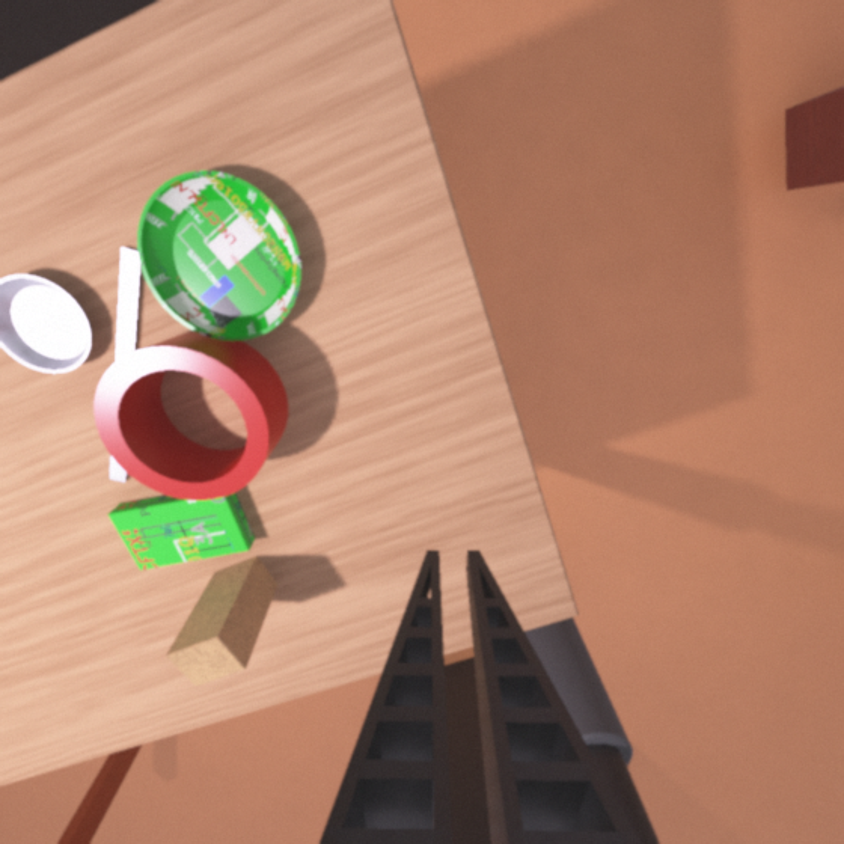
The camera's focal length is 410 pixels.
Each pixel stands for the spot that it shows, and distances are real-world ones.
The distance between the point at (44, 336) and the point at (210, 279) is 119 millimetres.
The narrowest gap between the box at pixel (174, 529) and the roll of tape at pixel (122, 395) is 14 millimetres.
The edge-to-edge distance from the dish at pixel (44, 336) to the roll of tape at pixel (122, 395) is 29 millimetres.
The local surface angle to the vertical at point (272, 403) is 0°.
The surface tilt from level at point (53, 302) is 0°.
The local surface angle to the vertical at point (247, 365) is 0°.
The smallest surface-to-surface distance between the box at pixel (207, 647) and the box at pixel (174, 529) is 17 millimetres.
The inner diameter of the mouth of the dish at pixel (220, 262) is 90 millimetres.
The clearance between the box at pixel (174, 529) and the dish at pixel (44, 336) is 108 millimetres.
